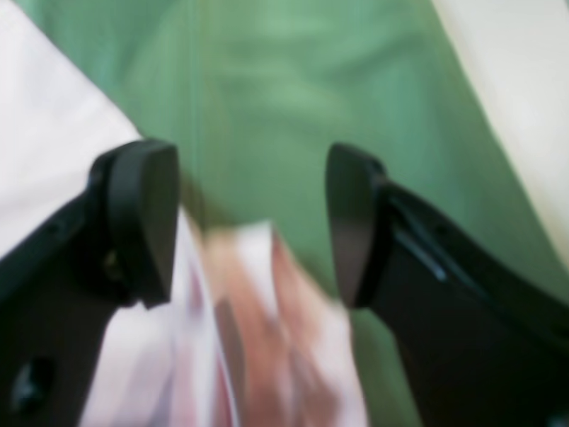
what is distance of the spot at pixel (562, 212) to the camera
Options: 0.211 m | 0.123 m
0.211 m
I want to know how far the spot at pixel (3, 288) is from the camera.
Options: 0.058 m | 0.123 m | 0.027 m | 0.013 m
0.058 m
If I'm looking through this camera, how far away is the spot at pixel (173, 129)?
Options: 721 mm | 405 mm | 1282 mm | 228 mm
228 mm
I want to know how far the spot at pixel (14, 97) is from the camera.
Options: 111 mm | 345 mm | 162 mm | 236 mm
236 mm
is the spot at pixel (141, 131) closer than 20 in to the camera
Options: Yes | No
Yes
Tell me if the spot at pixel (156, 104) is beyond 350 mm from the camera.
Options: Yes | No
No
